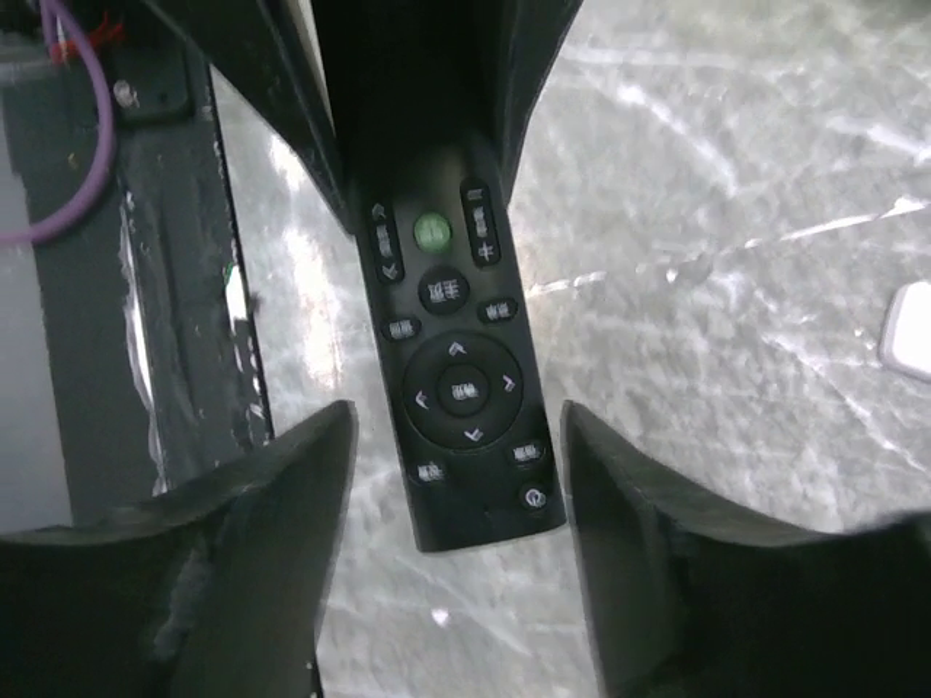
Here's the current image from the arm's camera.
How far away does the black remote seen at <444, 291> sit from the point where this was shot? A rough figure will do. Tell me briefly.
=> Estimated at 14 cm.
